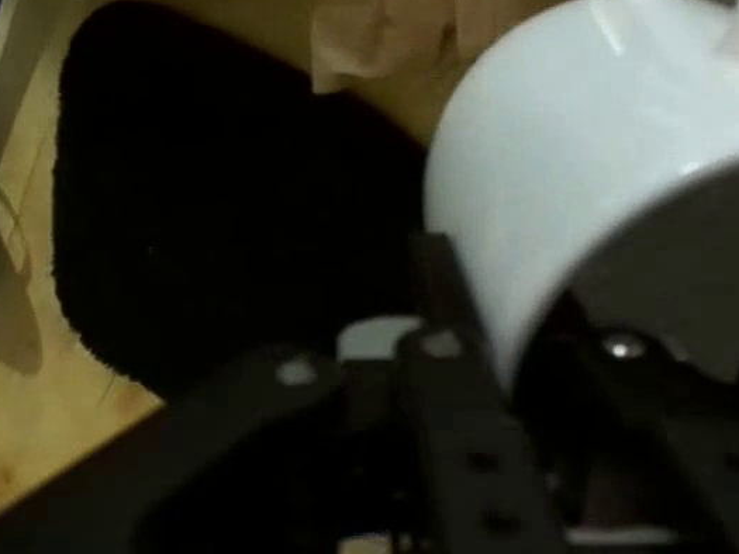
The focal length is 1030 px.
- line length the surface at (541, 281) to the white mug at pixel (611, 108): 3.0 centimeters
- the white mug at pixel (611, 108) observed depth: 14.9 centimeters
- 3D dist the surface at (131, 516) to the surface at (379, 421): 3.6 centimeters
- the surface at (541, 281) depth value: 13.7 centimeters
- the surface at (569, 45) camera range: 17.0 centimeters
